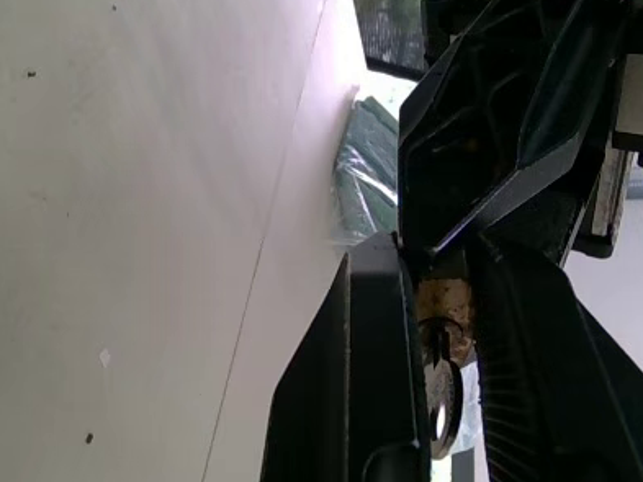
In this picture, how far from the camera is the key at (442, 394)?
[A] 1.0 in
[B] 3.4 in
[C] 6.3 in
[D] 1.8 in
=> B
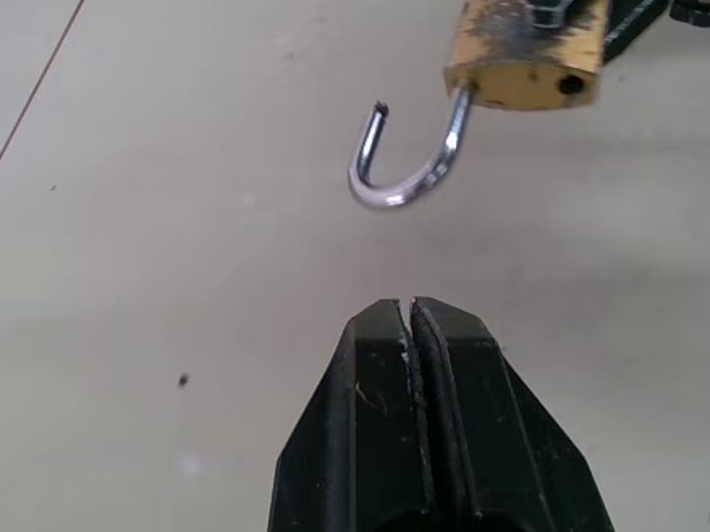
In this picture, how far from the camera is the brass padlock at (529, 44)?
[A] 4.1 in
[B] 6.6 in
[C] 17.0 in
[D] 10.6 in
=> A
